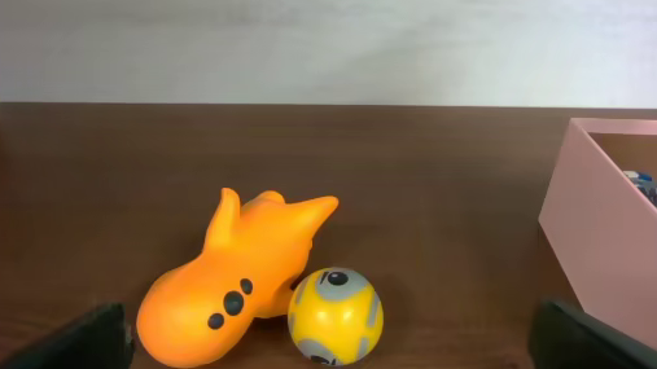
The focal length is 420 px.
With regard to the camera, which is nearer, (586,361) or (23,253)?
(586,361)

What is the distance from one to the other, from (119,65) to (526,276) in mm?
583

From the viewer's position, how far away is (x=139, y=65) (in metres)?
0.60

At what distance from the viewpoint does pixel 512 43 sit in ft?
1.82

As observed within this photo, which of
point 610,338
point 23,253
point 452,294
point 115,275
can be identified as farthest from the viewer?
point 23,253

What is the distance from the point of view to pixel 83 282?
33.0cm

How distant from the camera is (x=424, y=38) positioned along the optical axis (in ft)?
1.83

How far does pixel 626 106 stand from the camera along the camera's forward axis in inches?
23.48

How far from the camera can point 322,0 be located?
0.54m

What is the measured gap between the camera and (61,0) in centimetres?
55.3

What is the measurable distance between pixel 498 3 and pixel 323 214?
1.311 feet

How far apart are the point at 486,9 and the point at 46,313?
0.57 meters

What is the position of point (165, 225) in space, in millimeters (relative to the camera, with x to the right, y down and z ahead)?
(-149, 38, 386)

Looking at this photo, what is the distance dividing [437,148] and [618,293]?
27.1 centimetres

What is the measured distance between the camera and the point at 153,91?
2.036ft

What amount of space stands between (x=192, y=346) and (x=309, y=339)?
65 mm

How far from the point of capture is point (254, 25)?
0.56m

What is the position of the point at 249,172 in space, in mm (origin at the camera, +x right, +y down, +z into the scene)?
(-86, -13, 462)

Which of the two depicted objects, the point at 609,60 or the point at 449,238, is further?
the point at 609,60

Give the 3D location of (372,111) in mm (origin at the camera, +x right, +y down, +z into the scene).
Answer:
(62, -102, 591)

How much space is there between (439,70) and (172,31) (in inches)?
14.62

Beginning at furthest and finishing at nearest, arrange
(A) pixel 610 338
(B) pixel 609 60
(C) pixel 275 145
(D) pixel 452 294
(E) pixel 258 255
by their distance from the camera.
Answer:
(B) pixel 609 60 → (C) pixel 275 145 → (D) pixel 452 294 → (E) pixel 258 255 → (A) pixel 610 338
